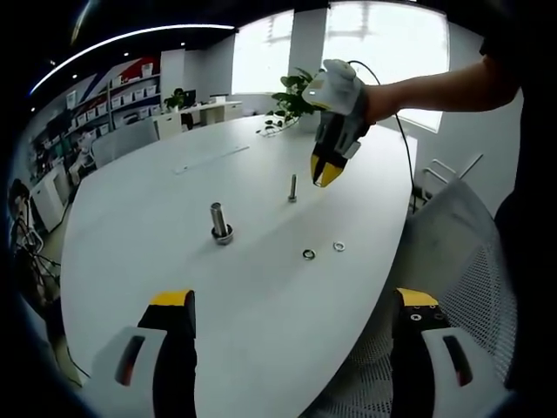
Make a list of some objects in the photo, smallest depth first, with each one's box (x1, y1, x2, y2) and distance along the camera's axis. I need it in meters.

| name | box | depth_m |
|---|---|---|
| white desk | [61, 117, 411, 418] | 0.244 |
| green potted plant | [256, 67, 322, 135] | 0.776 |
| green potted plant | [164, 88, 185, 112] | 2.012 |
| white storage bin | [150, 104, 161, 116] | 2.658 |

